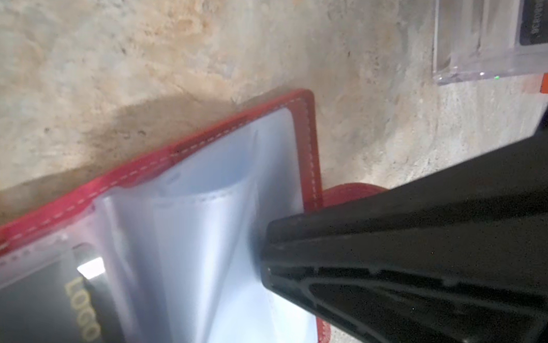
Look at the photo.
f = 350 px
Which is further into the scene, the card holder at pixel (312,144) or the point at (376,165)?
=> point at (376,165)
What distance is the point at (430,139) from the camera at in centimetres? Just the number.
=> 22.4
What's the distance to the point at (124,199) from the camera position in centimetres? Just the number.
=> 7.4
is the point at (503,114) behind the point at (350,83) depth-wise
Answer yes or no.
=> Yes
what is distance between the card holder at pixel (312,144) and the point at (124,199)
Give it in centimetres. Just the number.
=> 7.7
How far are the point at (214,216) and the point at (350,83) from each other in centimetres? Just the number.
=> 8.2
